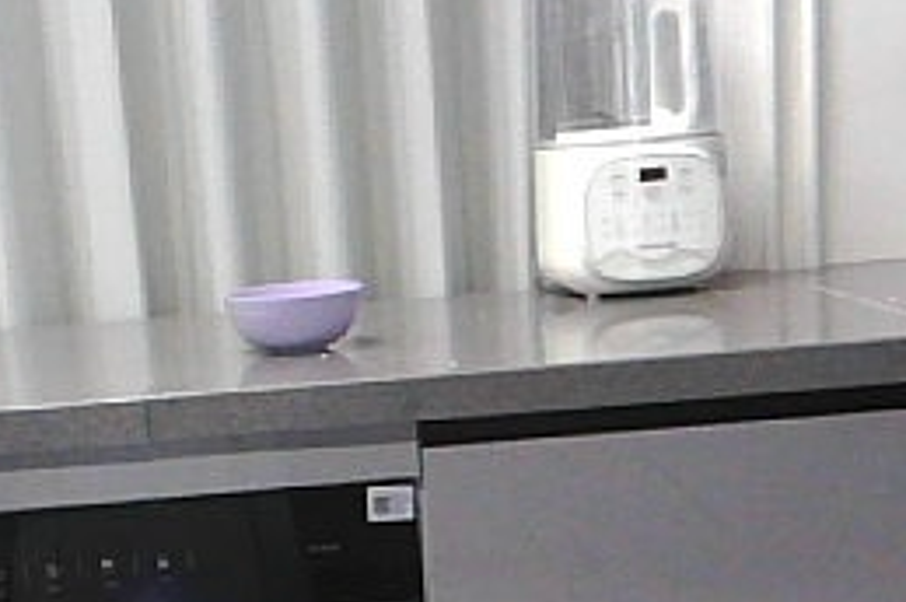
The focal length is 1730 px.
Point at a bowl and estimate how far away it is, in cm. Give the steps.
Pixel: (292, 316)
Endpoints: (233, 321), (355, 312)
Span in the image = sqrt((355 - 233)**2 + (321 - 312)**2) = 122 px
True span ~ 11.4 cm
Distance = focal length * true span / span in the image = 1730 * 11.4 / 122 = 161.7 cm
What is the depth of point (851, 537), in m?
1.507
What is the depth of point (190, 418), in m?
1.449
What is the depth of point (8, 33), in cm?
200.0
